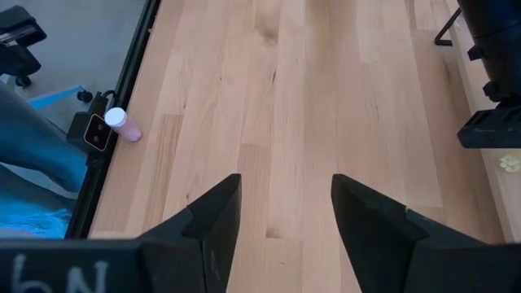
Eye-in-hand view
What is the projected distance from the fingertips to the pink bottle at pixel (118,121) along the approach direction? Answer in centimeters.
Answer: The pink bottle at pixel (118,121): 23.2 cm.
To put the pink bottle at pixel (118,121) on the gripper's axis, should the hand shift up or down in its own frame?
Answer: Move down.
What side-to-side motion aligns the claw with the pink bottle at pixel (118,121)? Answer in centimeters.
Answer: It comes to 19.3 cm to the left.
